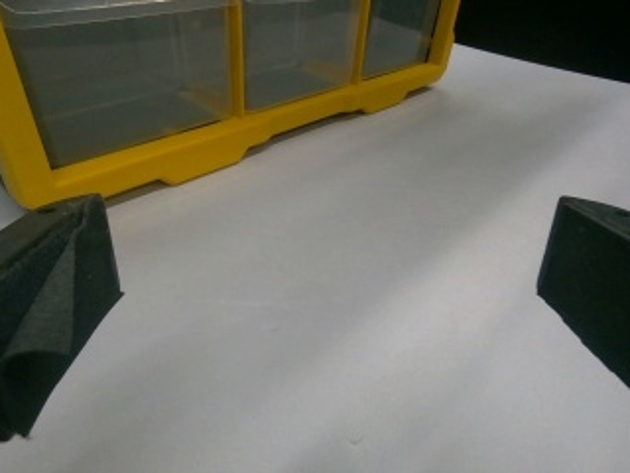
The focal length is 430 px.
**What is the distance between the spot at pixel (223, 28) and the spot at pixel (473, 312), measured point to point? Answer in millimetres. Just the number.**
199

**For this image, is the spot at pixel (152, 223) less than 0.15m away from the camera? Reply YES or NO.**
NO.

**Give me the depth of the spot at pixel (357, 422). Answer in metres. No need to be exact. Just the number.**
0.14

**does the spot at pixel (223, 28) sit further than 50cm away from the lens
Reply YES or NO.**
NO.

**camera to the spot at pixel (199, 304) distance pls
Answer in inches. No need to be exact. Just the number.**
7

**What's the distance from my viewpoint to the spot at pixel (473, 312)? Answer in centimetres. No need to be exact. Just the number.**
19

